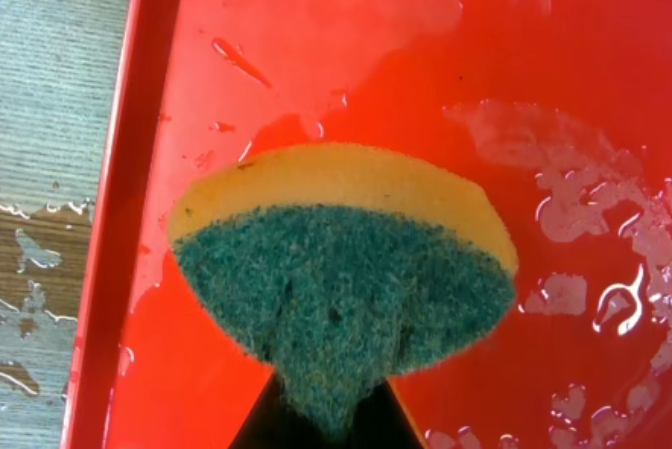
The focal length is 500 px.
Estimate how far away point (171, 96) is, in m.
0.20
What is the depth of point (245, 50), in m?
0.20
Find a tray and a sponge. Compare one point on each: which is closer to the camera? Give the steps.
Tray: at (581, 63), depth ≈ 20.6 cm
Sponge: at (345, 251), depth ≈ 7.2 cm
Compare the depths: 7.2 < 20.6
Closer to the camera: sponge
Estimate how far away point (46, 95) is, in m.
0.20
